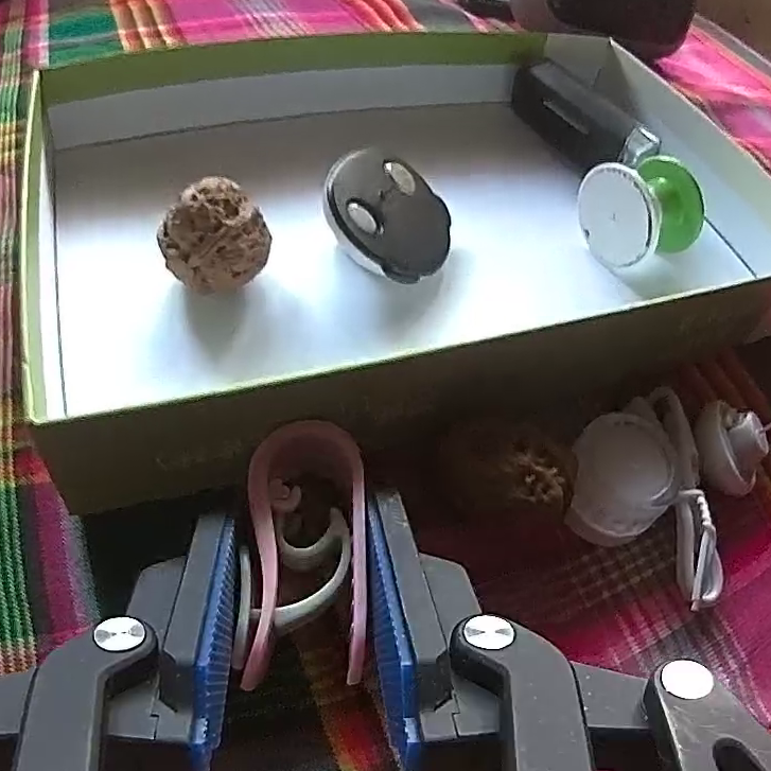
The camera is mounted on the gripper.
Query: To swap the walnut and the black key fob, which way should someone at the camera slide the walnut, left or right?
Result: right
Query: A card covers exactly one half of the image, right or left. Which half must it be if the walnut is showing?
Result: right
